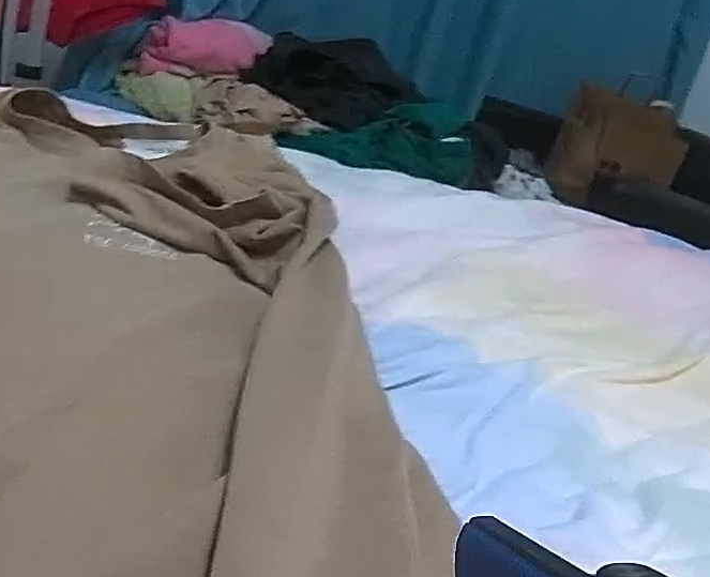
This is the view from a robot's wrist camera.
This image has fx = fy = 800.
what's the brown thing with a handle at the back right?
a paper bag

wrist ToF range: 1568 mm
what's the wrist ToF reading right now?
1568 mm

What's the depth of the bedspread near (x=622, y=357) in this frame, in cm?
approx. 63.8 cm

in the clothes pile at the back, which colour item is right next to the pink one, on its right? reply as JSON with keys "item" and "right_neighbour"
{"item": "pink cloth", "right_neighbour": "black cloth"}

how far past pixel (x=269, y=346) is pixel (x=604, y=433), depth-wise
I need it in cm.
approx. 8.3 cm

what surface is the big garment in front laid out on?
a bed

